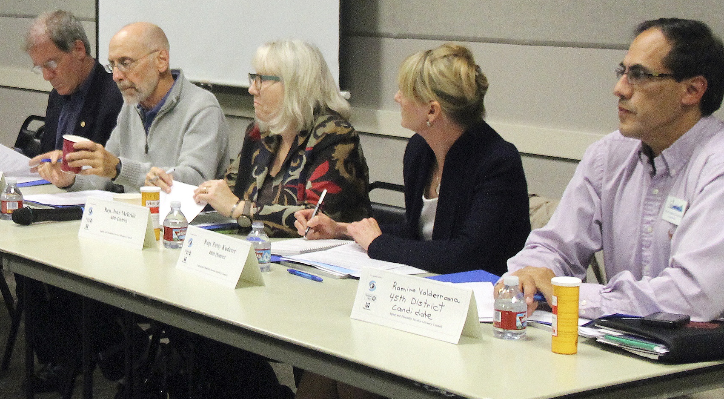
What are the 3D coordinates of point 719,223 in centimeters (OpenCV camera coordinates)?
(69, 5, 168)

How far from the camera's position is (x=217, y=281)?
200 cm

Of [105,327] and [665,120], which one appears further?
[105,327]

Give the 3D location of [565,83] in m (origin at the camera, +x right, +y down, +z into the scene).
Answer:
(0.83, -0.48, 3.57)

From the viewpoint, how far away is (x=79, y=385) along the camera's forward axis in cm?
346

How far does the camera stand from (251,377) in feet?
8.02

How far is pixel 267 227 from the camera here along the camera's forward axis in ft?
8.46

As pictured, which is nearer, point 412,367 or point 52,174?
point 412,367

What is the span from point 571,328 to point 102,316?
1.91m

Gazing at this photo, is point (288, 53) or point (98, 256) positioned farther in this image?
point (288, 53)

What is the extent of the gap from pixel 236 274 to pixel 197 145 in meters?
1.32

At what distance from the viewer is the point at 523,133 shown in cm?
371

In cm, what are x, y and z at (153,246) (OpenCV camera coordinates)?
(-56, 13, 237)

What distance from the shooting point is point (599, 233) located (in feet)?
6.86

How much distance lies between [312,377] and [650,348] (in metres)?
0.91

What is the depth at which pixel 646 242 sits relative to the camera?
6.31 ft

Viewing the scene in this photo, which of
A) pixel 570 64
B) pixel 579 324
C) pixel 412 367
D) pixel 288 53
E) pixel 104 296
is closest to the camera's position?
pixel 412 367

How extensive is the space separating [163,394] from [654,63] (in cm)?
154

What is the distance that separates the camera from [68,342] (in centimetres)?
298

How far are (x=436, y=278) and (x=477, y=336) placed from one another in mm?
453

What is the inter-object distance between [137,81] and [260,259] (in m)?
1.44

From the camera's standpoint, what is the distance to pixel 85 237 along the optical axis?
247 centimetres

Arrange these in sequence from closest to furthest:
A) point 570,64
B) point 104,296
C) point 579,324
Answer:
point 579,324 → point 104,296 → point 570,64
